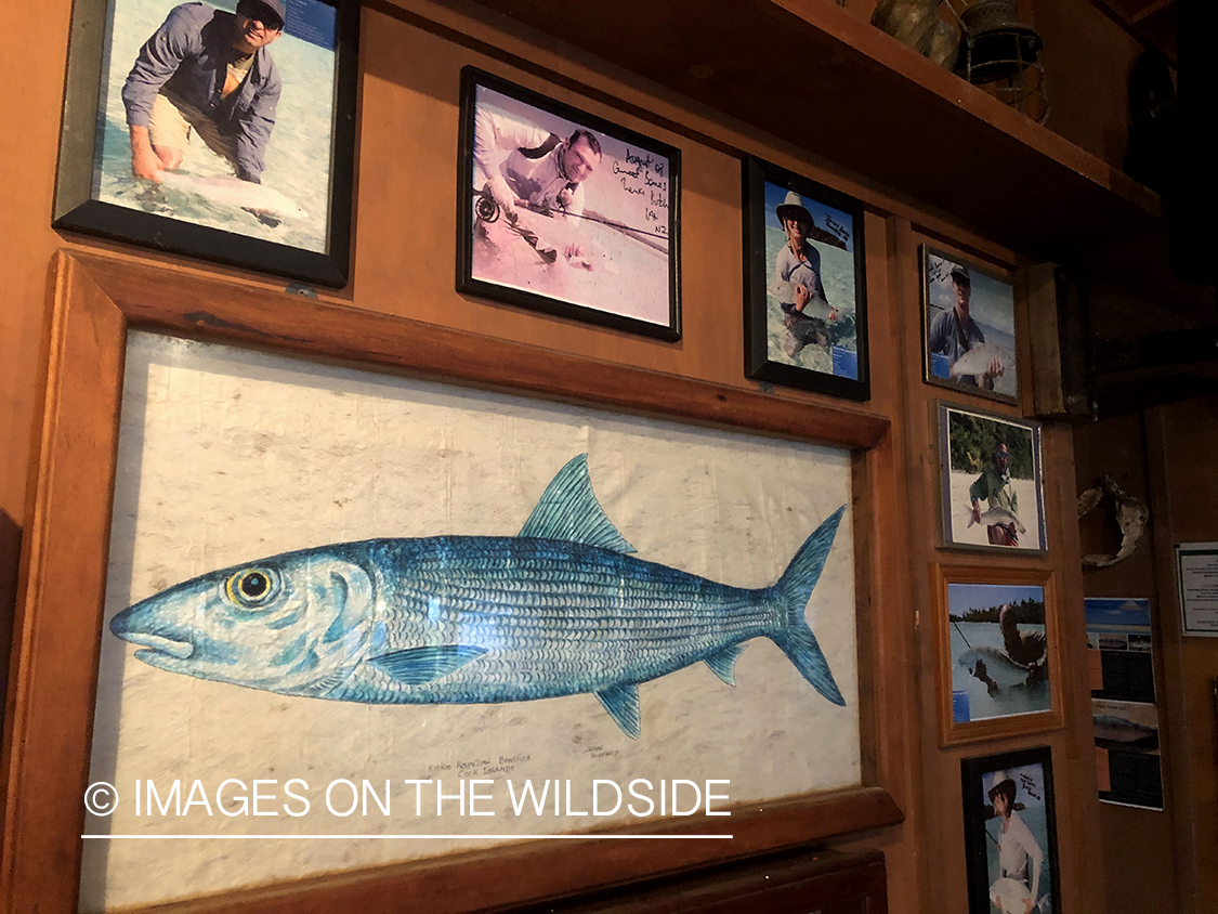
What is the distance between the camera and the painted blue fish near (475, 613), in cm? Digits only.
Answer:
107.7
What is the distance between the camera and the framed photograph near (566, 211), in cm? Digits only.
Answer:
120.7
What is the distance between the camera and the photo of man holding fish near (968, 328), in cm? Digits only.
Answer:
162.5
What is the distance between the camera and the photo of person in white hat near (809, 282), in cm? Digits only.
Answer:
141.4
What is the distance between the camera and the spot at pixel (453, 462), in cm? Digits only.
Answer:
108.9
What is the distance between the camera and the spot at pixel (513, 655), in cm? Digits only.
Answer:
109.1
